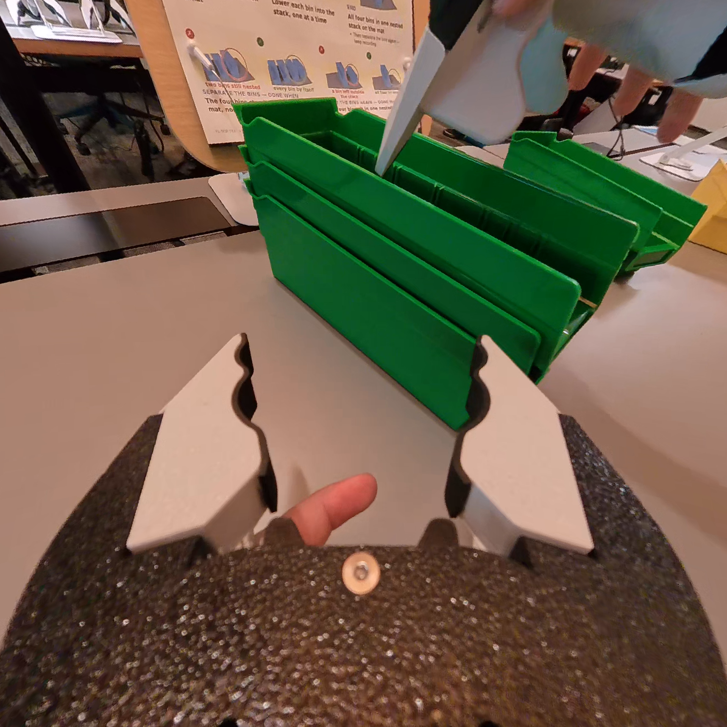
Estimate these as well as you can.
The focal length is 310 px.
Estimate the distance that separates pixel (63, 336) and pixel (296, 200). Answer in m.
0.237
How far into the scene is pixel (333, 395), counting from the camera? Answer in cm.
26.6
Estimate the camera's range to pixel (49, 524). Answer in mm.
184
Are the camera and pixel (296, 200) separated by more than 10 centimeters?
Yes
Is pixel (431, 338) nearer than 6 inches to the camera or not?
No
